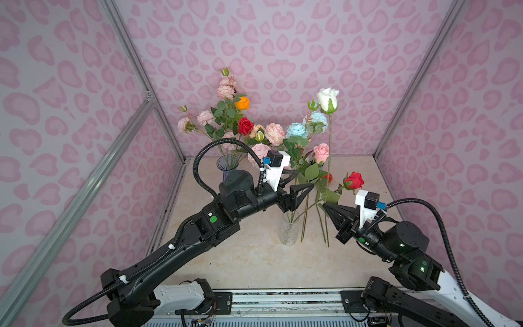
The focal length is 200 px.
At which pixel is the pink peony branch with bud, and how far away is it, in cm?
(186, 124), 85.5 cm
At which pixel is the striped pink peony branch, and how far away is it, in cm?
(274, 133), 67.9 cm
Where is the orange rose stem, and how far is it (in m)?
(227, 114), 0.857 m
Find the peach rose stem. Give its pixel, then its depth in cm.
(256, 128), 71.3 cm
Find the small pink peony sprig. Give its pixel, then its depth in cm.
(226, 88), 79.6 cm
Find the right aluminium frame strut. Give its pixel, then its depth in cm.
(458, 6), 70.2 cm
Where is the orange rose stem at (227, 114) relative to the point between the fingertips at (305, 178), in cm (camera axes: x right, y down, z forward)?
-27.2, -26.4, 31.0
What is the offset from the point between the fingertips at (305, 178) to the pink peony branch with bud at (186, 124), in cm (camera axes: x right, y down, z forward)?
-44.4, -21.9, 30.7
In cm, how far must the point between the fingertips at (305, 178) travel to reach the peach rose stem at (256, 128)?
27.8
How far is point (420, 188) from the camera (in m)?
0.936
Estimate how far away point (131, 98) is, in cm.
83.6
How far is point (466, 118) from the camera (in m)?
0.720
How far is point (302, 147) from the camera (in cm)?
67.5
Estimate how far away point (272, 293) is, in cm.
77.5
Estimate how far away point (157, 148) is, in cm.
102.2
